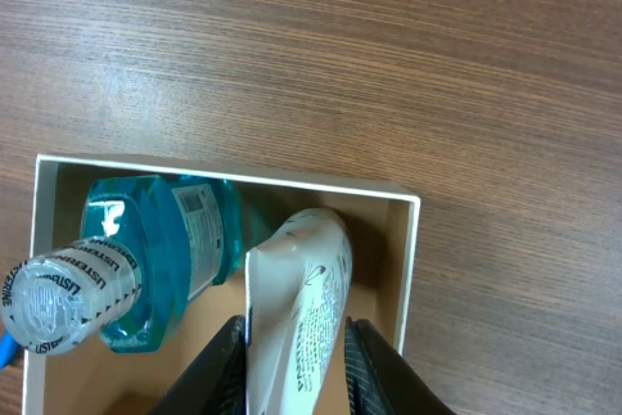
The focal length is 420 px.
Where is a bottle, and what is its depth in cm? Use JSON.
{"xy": [163, 243], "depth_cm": 16.8}
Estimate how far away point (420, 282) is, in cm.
28.9
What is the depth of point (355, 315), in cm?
29.4
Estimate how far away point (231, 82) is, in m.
0.291
